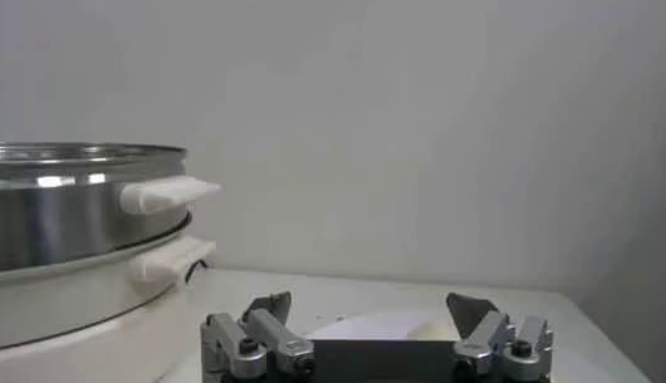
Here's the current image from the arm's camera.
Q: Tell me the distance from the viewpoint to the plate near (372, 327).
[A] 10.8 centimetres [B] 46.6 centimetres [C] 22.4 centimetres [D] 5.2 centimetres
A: B
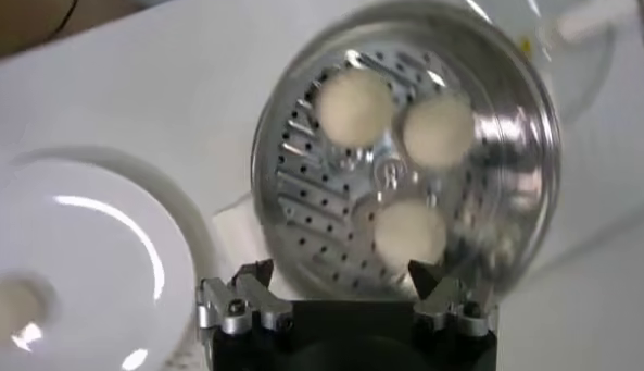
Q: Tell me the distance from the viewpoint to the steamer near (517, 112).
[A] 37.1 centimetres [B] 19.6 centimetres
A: A
